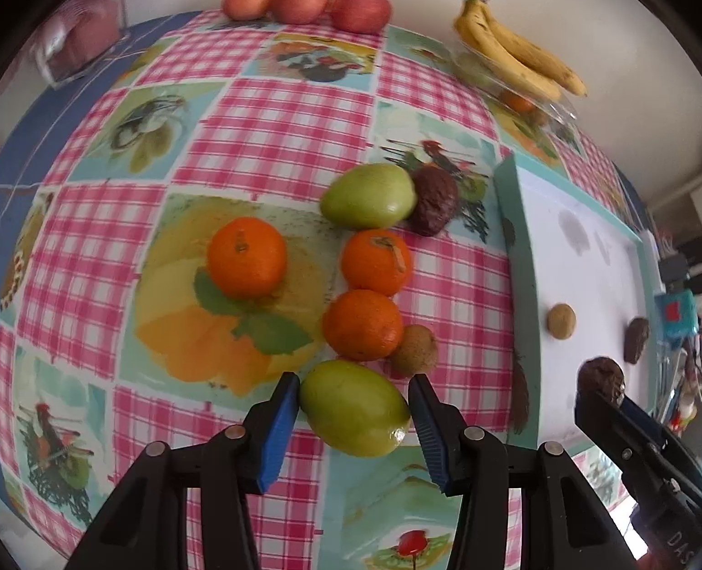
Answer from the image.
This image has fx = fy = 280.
What's the distance to the point at (467, 203) from the camera position? Answer: 18.9 cm
distance the point at (473, 157) and the point at (565, 383) Answer: 20.2 cm
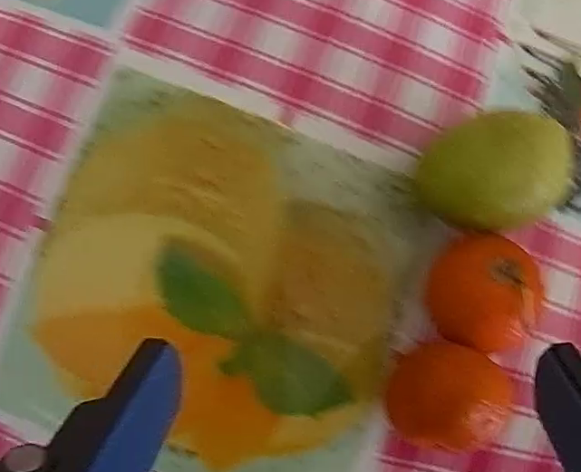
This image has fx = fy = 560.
What's the distance to the point at (296, 130) from the camera position? Answer: 17.3 cm
distance the point at (351, 332) and the point at (117, 186) Answer: 8.4 cm
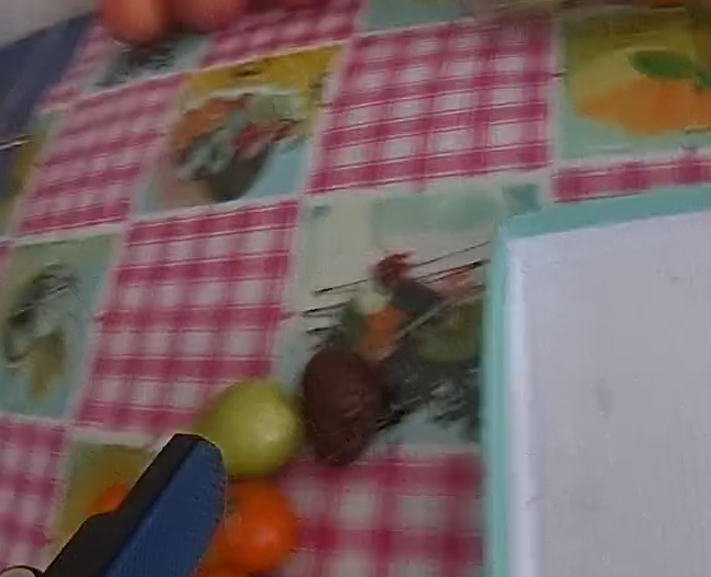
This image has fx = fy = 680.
What's the distance to the point at (416, 258) from the camera position? Answer: 29.6 cm
distance the point at (521, 379) and the point at (670, 418) Answer: 5.7 cm
